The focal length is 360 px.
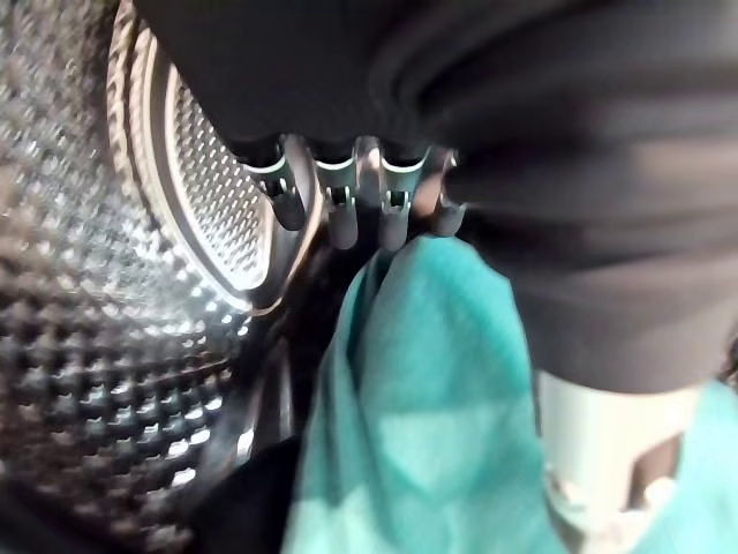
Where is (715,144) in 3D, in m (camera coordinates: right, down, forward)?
(0.037, -0.017, 0.040)

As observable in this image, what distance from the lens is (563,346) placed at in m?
0.062

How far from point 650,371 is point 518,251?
27mm

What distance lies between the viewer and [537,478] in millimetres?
88

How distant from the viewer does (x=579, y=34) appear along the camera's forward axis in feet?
0.117

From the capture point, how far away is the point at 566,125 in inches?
1.55

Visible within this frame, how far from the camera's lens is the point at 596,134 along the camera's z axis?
0.131ft

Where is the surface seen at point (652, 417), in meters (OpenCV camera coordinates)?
(0.046, 0.020, 0.061)

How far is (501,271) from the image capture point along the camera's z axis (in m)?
0.062

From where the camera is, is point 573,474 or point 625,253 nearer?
point 625,253

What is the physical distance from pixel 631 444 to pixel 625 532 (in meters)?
0.026

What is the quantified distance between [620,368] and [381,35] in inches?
2.37

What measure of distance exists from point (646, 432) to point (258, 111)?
0.092m

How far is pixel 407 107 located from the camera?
2.26 inches

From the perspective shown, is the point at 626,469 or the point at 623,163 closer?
the point at 623,163

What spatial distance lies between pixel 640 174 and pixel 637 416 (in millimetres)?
43

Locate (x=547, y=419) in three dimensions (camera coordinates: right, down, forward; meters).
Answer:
(0.034, 0.025, 0.073)

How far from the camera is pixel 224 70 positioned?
0.061 metres

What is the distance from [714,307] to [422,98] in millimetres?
51

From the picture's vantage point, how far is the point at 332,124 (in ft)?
0.226
